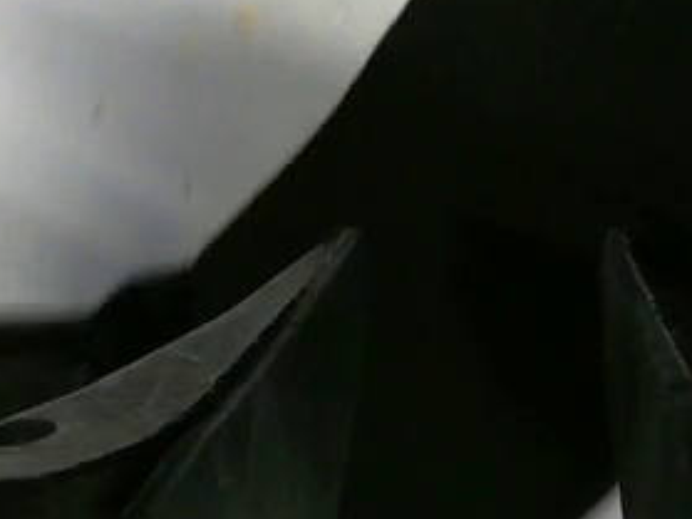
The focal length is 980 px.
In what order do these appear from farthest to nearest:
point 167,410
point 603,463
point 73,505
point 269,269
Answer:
point 269,269 → point 603,463 → point 167,410 → point 73,505

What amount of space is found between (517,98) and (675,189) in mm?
30

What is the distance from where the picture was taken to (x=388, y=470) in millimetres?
197

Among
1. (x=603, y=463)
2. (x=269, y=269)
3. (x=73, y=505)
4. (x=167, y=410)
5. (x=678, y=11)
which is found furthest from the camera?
(x=269, y=269)

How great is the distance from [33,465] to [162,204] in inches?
5.72

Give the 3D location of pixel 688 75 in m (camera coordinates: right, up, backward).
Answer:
(0.052, 0.027, -0.140)

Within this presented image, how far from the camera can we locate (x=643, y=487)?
0.10 meters

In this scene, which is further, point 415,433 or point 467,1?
point 415,433

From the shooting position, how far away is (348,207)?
0.18 meters

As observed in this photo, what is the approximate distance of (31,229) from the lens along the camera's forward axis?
236 mm

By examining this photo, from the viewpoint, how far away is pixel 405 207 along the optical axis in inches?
6.97

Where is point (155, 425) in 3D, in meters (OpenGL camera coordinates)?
(-0.015, -0.013, -0.083)

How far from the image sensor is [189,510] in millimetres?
80

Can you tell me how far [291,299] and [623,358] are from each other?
43mm

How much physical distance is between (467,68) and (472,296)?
0.135 ft

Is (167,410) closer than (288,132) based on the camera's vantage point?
Yes

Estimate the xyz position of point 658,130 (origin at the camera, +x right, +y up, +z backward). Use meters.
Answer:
(0.048, 0.020, -0.145)

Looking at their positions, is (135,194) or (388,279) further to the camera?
(135,194)

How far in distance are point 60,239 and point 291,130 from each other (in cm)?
7.0

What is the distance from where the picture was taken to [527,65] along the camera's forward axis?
0.15 meters

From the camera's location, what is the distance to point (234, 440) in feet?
0.30

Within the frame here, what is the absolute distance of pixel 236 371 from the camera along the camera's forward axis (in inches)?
3.80

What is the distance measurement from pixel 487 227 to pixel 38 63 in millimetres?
110
